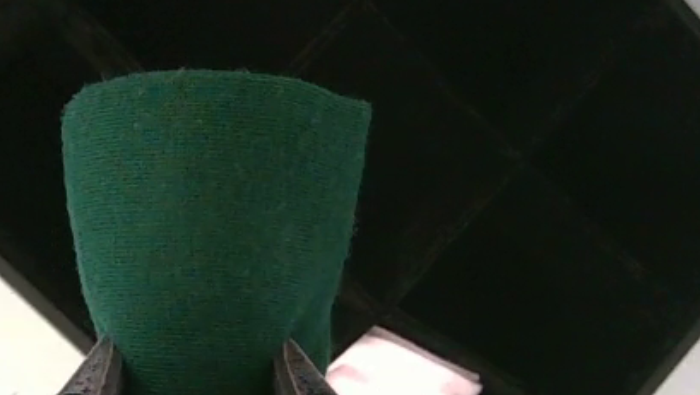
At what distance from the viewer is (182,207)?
0.104m

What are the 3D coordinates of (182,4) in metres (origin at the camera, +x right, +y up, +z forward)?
(-0.061, 0.070, 0.268)

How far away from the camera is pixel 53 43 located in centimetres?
25.2

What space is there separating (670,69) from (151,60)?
0.201 m

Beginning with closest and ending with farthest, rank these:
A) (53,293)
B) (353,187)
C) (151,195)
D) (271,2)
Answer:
(151,195)
(353,187)
(53,293)
(271,2)

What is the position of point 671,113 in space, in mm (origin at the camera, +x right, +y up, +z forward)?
(123, 32, 320)

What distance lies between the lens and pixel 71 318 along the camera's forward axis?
22.2 cm

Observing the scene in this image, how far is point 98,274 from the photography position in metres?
0.110

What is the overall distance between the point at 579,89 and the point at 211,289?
23.8 cm

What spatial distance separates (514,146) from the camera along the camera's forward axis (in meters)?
0.305

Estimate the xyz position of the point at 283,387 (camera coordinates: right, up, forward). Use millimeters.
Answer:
(-10, -28, 109)

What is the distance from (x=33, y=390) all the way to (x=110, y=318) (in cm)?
20.3

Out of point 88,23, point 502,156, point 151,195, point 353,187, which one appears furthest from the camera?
point 502,156

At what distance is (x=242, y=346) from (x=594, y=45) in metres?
0.244

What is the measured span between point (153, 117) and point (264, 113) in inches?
0.63

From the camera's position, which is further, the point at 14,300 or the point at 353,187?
the point at 14,300

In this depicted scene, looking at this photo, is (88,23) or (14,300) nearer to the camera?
(88,23)

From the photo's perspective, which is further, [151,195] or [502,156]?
[502,156]

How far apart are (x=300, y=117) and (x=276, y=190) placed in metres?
0.011

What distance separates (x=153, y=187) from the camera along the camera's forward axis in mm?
103

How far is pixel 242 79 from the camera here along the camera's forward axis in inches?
4.13

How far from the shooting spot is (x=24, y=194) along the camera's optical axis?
244 millimetres

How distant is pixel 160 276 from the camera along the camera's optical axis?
10.5cm
